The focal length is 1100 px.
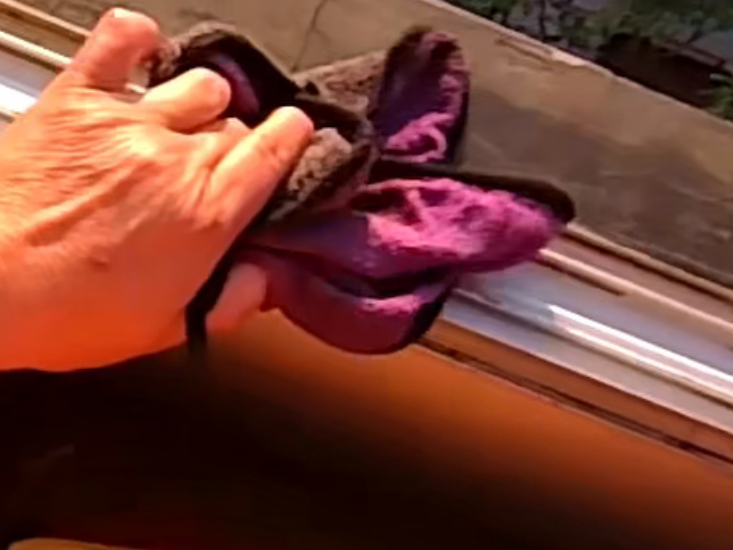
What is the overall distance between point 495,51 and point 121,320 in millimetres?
216

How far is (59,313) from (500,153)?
218 millimetres

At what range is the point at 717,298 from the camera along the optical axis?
0.50 metres

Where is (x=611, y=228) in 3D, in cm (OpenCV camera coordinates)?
(10.1, -1.9, 48.6)

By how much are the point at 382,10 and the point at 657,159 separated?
5.11 inches

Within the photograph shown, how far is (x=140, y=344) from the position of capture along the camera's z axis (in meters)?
0.37

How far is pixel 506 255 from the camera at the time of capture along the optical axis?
1.438 ft

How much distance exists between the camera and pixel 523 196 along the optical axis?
1.454ft

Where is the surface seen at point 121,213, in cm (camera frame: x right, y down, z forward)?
(-8.2, -2.0, 35.8)

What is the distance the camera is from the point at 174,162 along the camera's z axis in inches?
14.46

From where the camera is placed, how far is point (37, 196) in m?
0.35

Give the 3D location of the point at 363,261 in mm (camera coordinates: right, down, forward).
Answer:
(-3, -5, 409)

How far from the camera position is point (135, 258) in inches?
14.19

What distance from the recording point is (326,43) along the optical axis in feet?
1.53

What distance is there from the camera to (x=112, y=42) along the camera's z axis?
0.37 m
